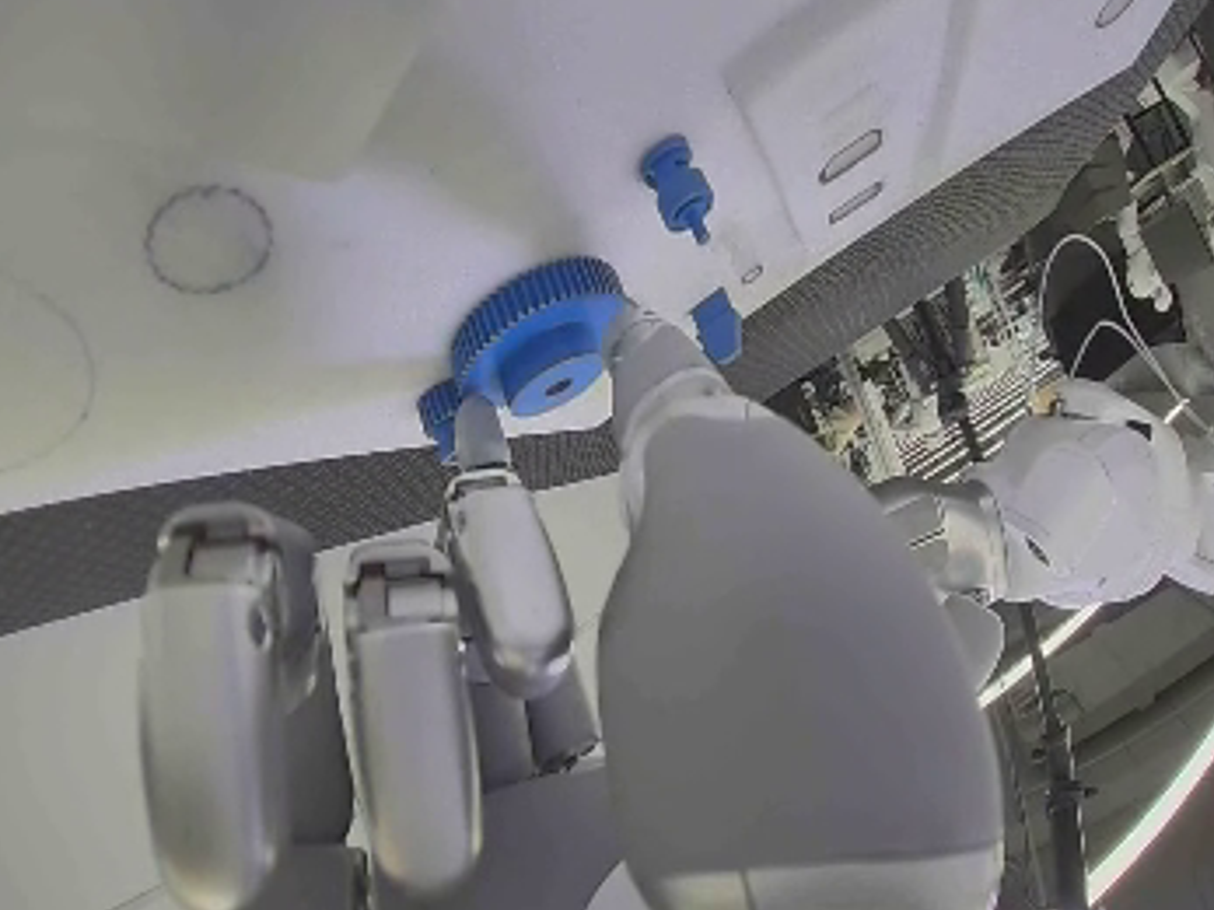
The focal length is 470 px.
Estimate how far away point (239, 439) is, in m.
0.12
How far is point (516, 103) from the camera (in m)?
0.08
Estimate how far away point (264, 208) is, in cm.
6.5
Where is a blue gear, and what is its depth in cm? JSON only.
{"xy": [533, 348], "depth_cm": 13.9}
